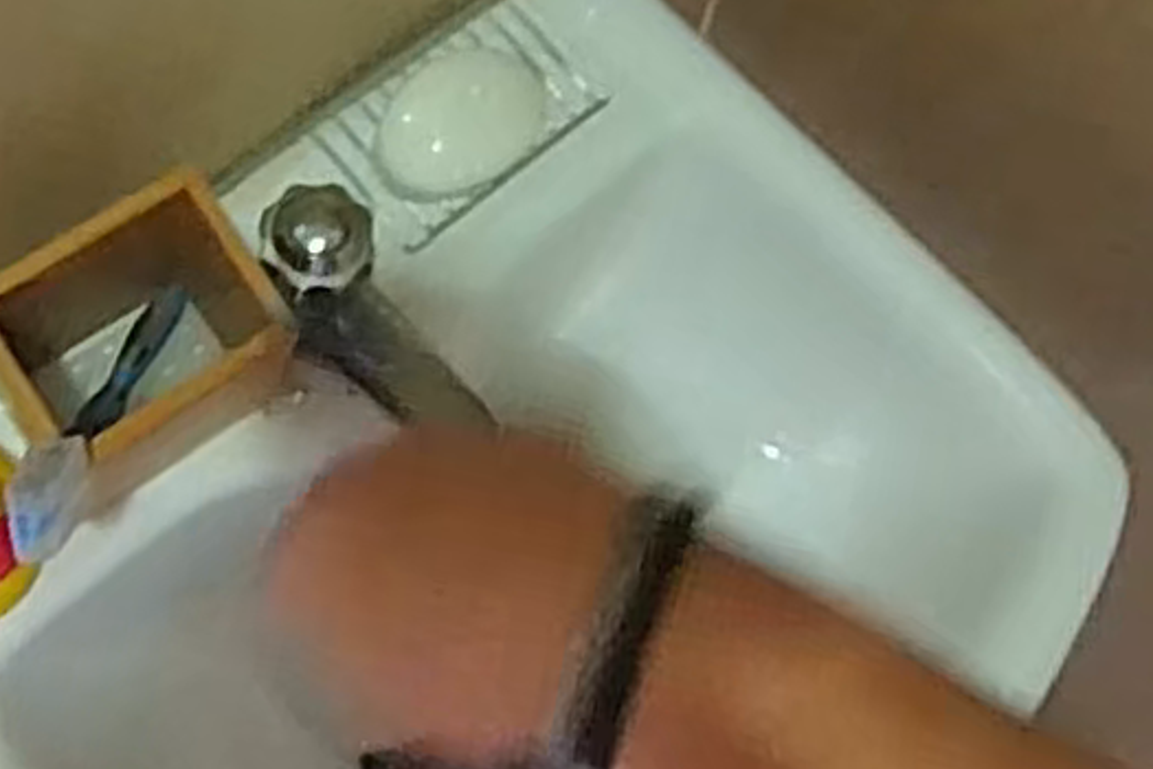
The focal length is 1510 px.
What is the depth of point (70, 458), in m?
0.494
